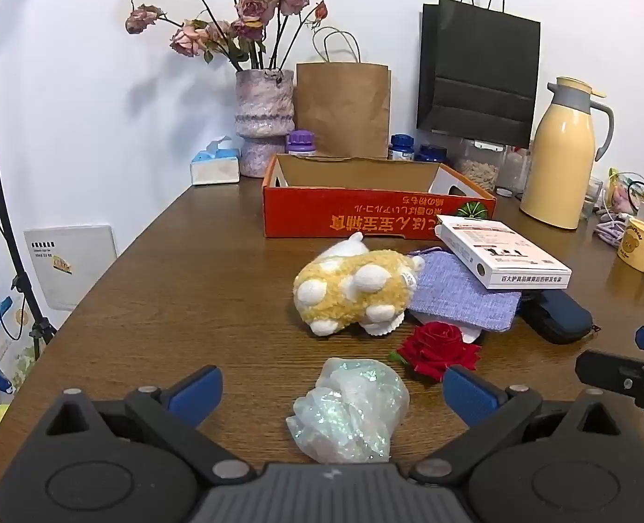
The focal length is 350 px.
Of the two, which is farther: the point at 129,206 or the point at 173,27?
the point at 129,206

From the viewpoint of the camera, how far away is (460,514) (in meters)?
0.042

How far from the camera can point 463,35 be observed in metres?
0.581

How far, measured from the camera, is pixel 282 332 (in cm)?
29.0

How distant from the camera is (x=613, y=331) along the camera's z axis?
29.2 centimetres

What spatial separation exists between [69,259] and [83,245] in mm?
95

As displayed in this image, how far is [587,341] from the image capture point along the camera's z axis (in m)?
0.279

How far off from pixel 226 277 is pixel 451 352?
243 millimetres

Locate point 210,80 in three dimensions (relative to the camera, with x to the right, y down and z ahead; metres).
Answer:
(-0.270, -0.438, 0.724)

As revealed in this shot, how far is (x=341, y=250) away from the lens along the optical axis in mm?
318

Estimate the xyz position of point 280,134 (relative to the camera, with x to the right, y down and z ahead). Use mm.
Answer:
(-86, -264, 687)

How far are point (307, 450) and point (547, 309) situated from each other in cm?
26.8

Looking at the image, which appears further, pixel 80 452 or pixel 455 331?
pixel 455 331

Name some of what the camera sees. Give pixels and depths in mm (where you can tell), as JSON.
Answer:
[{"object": "yellow bear mug", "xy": [642, 249]}, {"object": "crumpled iridescent wrapper", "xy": [349, 413], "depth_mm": 162}]

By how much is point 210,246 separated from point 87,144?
2.281 ft

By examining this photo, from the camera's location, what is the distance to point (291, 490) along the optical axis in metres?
0.051

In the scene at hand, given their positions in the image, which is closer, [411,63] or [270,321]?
[270,321]

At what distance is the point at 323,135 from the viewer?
729 mm
